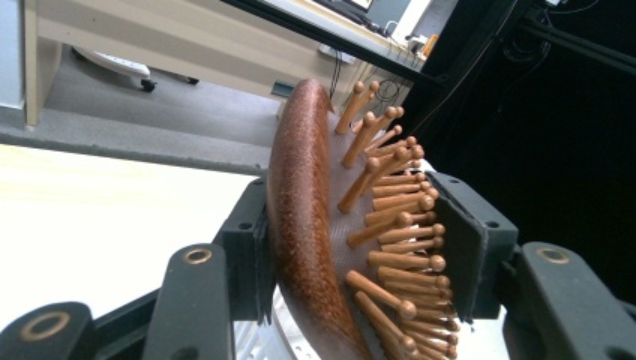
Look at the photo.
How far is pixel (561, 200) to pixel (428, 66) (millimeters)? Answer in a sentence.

My estimate is 685 mm.

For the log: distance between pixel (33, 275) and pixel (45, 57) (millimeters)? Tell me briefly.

Around 1329 mm.

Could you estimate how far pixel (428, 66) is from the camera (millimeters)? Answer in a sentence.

I'd say 1279 mm.

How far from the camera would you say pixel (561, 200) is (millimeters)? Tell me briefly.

1139 mm or so.

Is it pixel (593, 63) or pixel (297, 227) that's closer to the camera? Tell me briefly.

Pixel (297, 227).

